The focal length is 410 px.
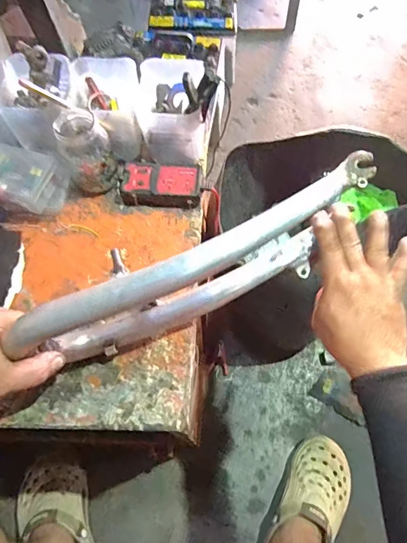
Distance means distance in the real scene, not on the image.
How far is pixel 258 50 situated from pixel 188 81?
109.2cm

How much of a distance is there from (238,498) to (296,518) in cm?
14.7

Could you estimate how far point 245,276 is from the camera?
47.0cm

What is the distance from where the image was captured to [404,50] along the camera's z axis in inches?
55.31

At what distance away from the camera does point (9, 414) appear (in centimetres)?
47.2

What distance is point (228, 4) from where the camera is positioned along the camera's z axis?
117.6 centimetres

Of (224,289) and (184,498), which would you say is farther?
(184,498)

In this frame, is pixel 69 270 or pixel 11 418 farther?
pixel 69 270

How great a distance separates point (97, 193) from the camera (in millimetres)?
573

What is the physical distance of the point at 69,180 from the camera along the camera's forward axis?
575 mm

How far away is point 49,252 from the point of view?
0.548 metres

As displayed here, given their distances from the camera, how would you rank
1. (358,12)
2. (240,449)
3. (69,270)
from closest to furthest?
(69,270) < (240,449) < (358,12)

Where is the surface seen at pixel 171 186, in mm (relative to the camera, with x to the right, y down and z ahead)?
(-40, -116, 558)

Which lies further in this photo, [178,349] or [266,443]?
[266,443]

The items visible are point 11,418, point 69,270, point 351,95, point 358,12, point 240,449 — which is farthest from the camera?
point 358,12

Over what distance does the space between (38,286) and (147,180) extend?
195 millimetres

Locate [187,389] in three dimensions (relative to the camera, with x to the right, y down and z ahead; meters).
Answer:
(-0.016, 0.131, 0.465)

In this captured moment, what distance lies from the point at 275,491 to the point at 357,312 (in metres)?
0.589

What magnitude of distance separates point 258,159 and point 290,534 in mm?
667

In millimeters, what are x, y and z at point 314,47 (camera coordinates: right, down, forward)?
(397, -796, 1397)

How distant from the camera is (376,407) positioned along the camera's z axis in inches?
14.86

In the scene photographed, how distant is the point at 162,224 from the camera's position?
55.4 cm

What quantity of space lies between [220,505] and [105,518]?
0.735 feet
